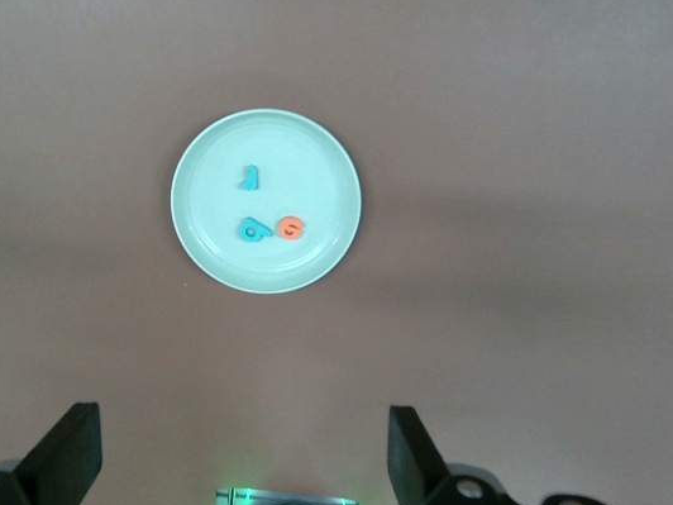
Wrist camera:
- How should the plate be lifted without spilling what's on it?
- Keep it level
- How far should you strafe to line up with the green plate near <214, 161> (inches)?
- left 2.2 in
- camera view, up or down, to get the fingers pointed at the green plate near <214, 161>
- up
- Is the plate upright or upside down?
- The plate is upright, with its top facing up.
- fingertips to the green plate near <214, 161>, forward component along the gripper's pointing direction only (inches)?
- 14.4 in
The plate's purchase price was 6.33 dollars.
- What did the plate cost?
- 6.33 dollars
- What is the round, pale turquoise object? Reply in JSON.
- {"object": "plate"}
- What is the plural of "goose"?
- Geese
